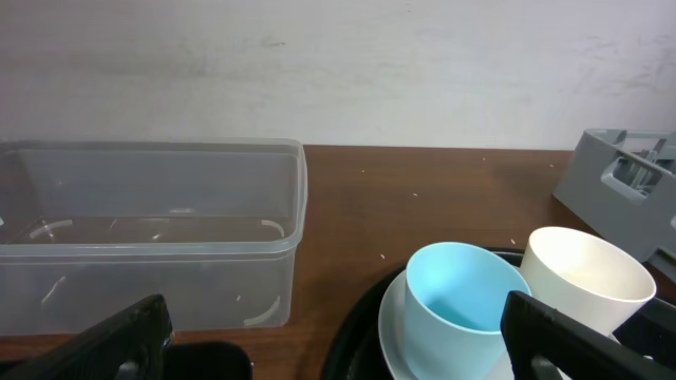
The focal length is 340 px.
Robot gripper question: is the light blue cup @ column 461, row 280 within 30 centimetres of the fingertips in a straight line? Yes
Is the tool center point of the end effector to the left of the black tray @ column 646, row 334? Yes
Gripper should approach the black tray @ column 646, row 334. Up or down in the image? Down
